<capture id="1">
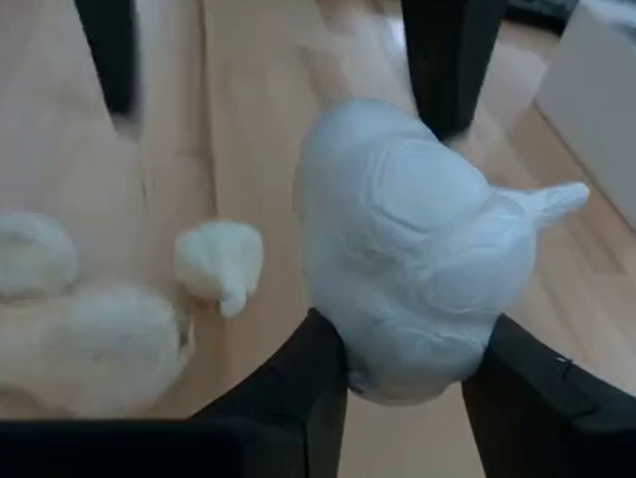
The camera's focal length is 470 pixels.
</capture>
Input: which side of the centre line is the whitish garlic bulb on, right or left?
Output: left
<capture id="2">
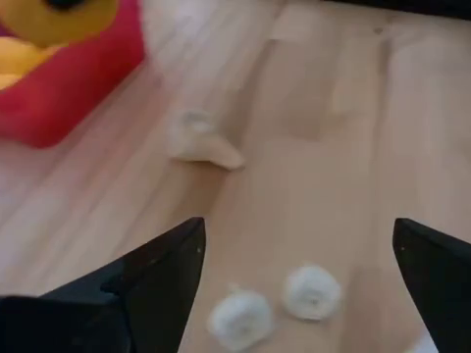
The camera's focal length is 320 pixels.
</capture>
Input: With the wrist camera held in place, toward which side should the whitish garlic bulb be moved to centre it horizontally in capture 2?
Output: left
